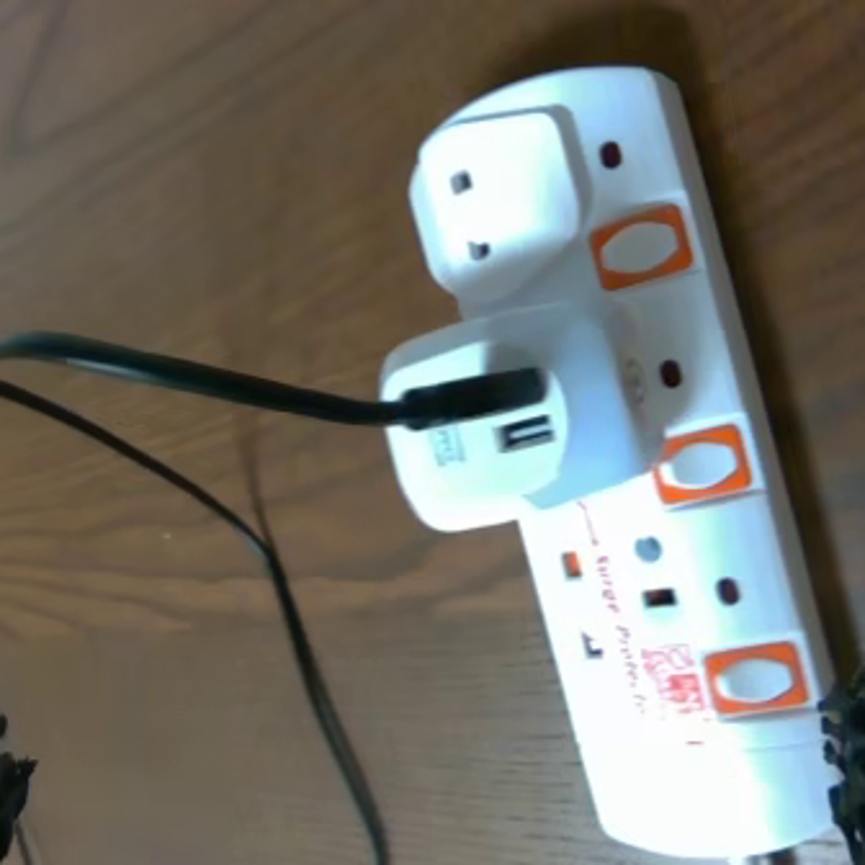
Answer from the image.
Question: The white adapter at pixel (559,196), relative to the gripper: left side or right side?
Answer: Right.

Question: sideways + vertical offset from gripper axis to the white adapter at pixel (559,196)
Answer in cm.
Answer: 4.1 centimeters right, then 4.5 centimeters up.

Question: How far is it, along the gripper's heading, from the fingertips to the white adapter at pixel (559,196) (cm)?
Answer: ~14.2 centimeters.

